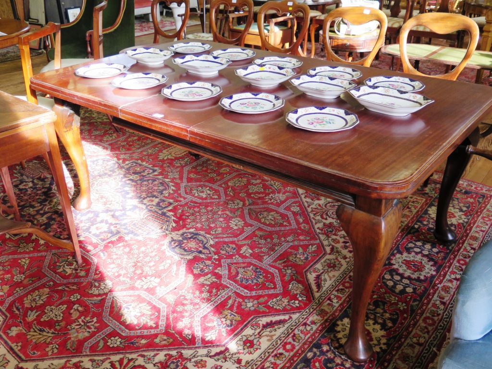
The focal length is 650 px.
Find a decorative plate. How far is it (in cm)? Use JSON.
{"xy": [389, 100], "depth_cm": 233.2}
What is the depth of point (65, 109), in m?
2.683
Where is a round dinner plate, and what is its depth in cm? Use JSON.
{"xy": [322, 119], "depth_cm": 219.2}
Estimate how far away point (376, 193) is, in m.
1.846
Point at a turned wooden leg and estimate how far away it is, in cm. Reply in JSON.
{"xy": [367, 260], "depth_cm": 201.0}
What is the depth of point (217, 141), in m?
2.086
